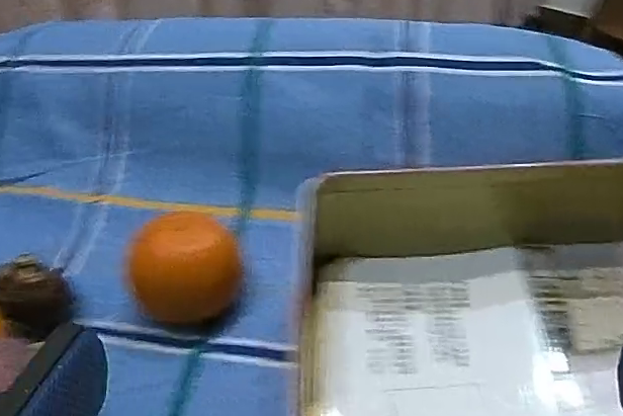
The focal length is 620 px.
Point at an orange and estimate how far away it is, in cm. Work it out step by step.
Location: (181, 256)
Opposite edges: (184, 212), (184, 324)
Span in the image = 324 - 212 = 112 px
Physical span ≈ 4.3 cm
Distance = focal length * physical span / span in the image = 620 * 4.3 / 112 = 23.8 cm
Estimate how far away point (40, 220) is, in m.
0.281
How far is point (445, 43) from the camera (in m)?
0.304
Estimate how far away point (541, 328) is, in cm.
22.1
